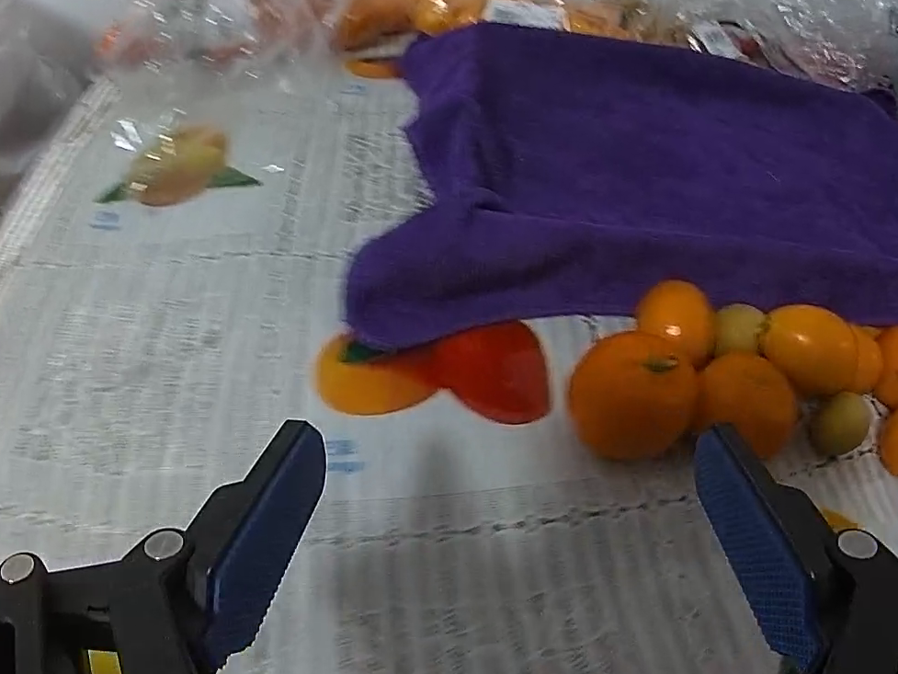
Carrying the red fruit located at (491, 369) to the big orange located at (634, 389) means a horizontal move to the right in the frame.
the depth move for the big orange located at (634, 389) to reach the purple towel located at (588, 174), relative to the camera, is farther
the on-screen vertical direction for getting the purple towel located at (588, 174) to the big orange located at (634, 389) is down
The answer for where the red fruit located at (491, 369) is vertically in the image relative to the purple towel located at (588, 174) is down.
